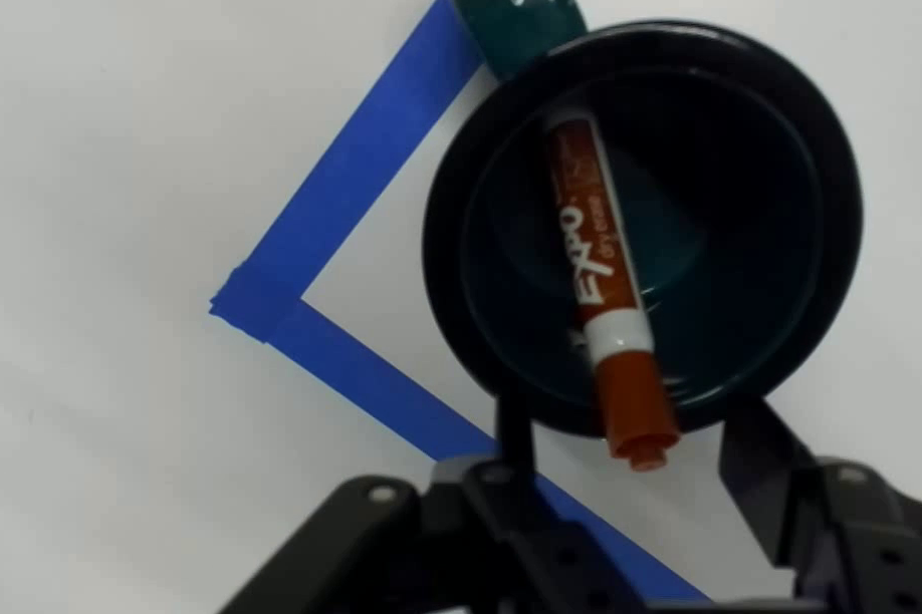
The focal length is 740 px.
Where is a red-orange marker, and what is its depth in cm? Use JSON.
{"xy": [635, 404], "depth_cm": 17.6}
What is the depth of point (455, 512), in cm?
12.3
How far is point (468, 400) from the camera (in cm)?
29.1
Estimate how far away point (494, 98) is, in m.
0.163
